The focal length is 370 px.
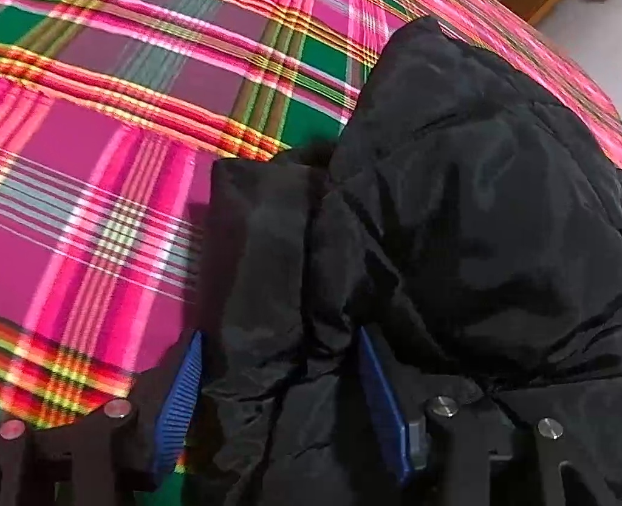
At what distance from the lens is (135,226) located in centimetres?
13.3

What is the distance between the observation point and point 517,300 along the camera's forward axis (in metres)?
0.10

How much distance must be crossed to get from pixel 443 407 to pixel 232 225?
0.278ft

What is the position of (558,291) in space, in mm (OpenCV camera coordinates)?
(73, 12, 93)

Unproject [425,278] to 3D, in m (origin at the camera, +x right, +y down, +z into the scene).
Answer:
(0.034, 0.008, 0.106)

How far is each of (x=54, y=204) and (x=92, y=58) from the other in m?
0.09

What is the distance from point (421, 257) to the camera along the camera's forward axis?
106 mm

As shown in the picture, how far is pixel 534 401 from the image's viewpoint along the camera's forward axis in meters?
0.11

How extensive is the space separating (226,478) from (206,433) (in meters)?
0.02

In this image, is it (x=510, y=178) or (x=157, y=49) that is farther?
(x=157, y=49)

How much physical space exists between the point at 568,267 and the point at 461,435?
0.199 feet

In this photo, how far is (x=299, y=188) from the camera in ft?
0.42

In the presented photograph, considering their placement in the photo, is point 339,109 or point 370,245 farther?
point 339,109

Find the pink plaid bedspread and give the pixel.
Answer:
[11, 160]

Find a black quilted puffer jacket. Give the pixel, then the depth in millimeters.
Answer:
[496, 216], 96 millimeters

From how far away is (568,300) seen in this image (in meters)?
0.09

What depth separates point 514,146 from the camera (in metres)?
0.10

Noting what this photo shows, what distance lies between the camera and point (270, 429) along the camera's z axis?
107 millimetres

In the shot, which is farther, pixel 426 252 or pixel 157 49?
pixel 157 49
